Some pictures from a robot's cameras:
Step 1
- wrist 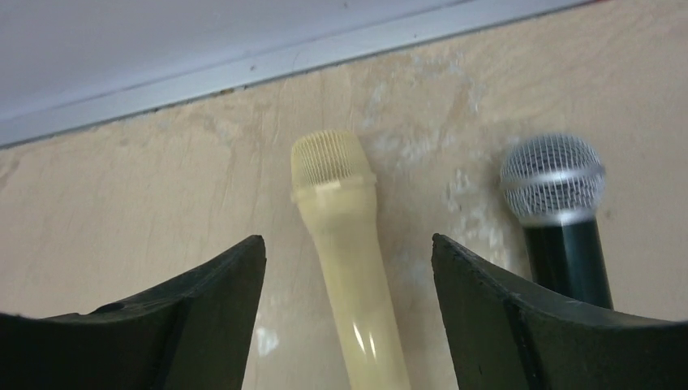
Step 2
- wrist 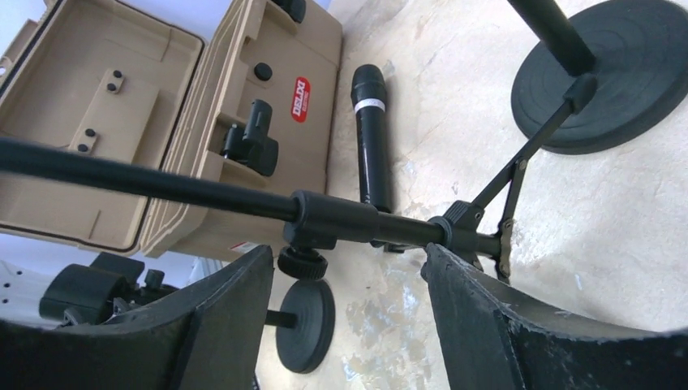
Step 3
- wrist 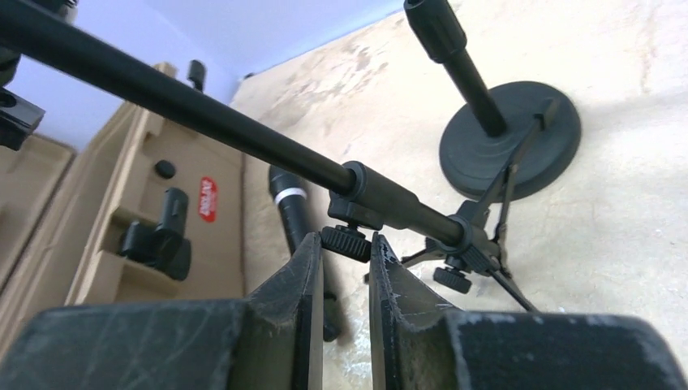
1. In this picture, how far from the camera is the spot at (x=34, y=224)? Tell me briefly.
I'd say 49.6 centimeters.
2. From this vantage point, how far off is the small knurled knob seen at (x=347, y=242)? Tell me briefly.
Depth: 13.7 centimeters.
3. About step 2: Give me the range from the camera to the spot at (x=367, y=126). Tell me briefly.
The depth is 40.2 centimeters.
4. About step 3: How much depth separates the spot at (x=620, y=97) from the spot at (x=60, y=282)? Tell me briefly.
Estimated 19.5 centimeters.
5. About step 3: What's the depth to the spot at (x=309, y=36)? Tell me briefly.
Depth: 65.5 centimeters.
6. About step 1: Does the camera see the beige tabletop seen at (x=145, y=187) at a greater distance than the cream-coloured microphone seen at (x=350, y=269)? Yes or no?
Yes
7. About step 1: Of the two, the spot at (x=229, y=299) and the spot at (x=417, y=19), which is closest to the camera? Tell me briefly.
the spot at (x=229, y=299)
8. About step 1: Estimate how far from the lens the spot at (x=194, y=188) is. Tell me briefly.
About 25.7 centimeters from the camera.
